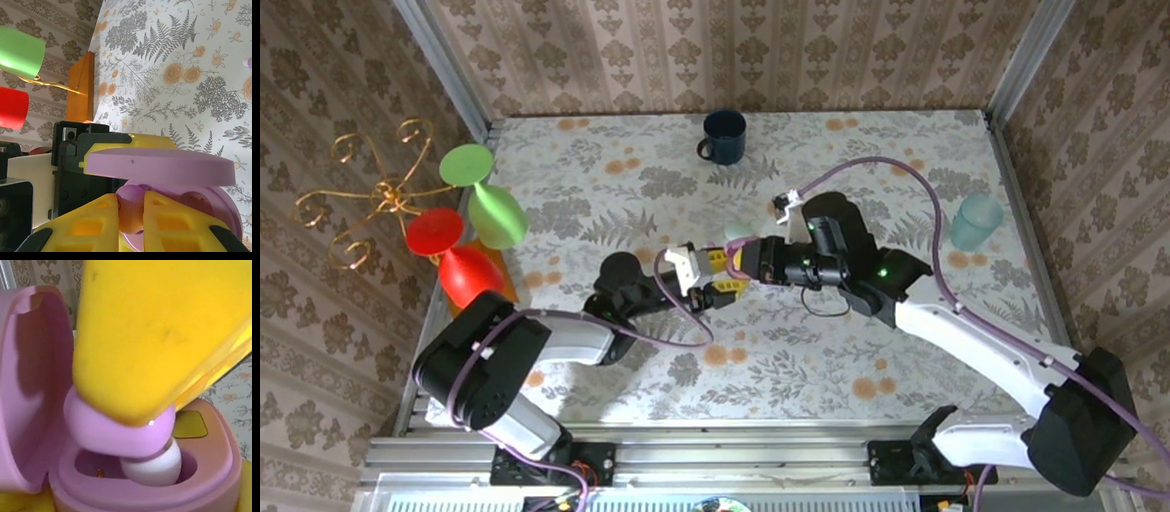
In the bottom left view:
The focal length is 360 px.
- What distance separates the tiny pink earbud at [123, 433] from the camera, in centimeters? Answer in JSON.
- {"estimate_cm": 6.4}
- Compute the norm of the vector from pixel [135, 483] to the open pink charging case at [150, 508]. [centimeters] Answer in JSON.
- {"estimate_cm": 0.6}
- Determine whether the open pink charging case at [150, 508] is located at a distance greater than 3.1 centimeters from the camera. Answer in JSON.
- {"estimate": true}
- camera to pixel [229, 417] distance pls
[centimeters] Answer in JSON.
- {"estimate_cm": 41.5}
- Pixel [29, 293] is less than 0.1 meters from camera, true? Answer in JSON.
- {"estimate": true}
